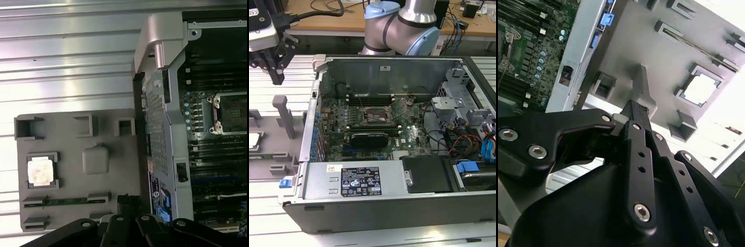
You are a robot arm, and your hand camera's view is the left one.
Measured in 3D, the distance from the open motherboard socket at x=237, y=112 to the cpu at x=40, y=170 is 36.2 cm.
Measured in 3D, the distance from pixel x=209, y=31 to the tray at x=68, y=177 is 30.7 cm.
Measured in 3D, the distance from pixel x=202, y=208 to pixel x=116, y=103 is 24.2 cm.
